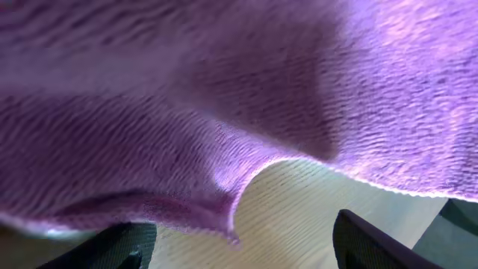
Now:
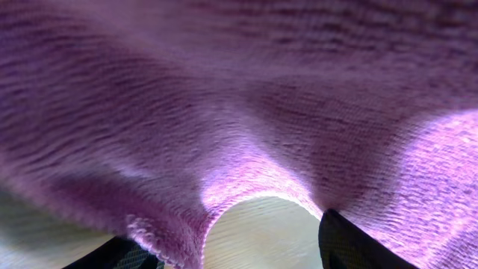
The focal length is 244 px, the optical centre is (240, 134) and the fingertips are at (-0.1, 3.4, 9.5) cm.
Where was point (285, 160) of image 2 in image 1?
[246, 127]
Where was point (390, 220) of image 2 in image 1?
[373, 142]
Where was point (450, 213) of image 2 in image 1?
[436, 110]
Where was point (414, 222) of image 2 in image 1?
[399, 134]
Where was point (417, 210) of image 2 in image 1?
[395, 121]
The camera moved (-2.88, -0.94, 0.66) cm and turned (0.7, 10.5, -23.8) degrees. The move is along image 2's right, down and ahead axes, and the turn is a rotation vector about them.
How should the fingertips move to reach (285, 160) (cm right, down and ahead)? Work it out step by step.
Same point in image 1: (246, 127)
Lens distortion: small
Corrected for the turn = (246, 127) rotated by (-0.7, -10.5, 23.8) degrees = (204, 124)
Shift in x = 204 − 285 = -81 px
Pixels from centre = 204 − 240 = -36 px
Depth = (focal length × move right − pixels from centre × move ahead) / shift = (244 × (-2.88) − (-36) × 0.66) / (-81) = (-702.72 − (-23.76)) / (-81) = -678.96 / (-81) = 8.4 cm
Right of the camera = (x − centre x) × depth / focal length = (285 − 240) × 8.4 / 244 = 1.5 cm
Down from the camera = (y − centre y) × depth / focal length = (160 − 134) × 8.4 / 244 = 0.9 cm
Offset = (right, down, depth) − fingertips = (1.5, 0.9, 8.4) − (-0.1, 3.4, 9.5) = (1.6, -2.5, -1.1) cm
If I closed now, would that point be between the fingertips? no
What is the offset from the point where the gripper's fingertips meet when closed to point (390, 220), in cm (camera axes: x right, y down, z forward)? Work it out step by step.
Same point in image 1: (373, 142)
Lens distortion: small
Corrected for the turn = (373, 142) rotated by (-0.7, -10.5, 23.8) degrees = (307, 185)
Shift in x = 307 − 390 = -83 px
Pixels from centre = 307 − 240 = 67 px
Depth = (focal length × move right − pixels from centre × move ahead) / shift = (244 × (-2.88) − 67 × 0.66) / (-83) = (-702.72 − 44.22) / (-83) = -746.94 / (-83) = 9.0 cm
Right of the camera = (x − centre x) × depth / focal length = (390 − 240) × 9.0 / 244 = 5.5 cm
Down from the camera = (y − centre y) × depth / focal length = (220 − 134) × 9.0 / 244 = 3.2 cm
Offset = (right, down, depth) − fingertips = (5.5, 3.2, 9.0) − (-0.1, 3.4, 9.5) = (5.6, -0.2, -0.5) cm
If I closed now, would that point be between the fingertips? no
